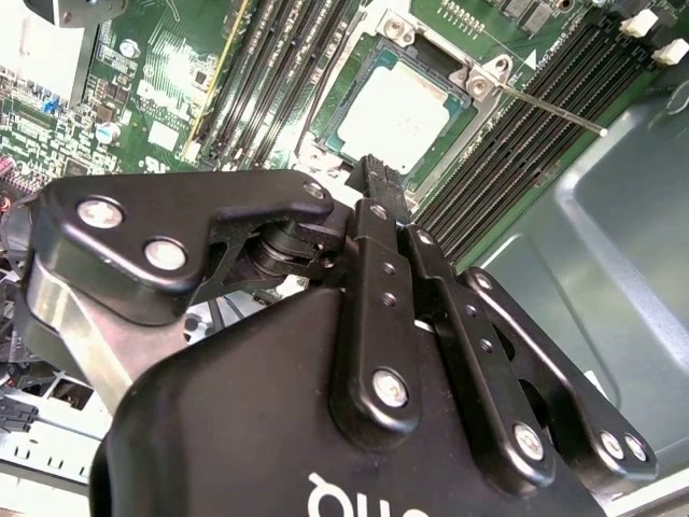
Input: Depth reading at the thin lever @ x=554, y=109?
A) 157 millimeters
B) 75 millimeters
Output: A
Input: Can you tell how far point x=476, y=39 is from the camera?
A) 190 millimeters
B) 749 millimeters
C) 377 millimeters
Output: A
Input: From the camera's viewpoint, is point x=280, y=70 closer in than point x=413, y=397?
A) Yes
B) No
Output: B
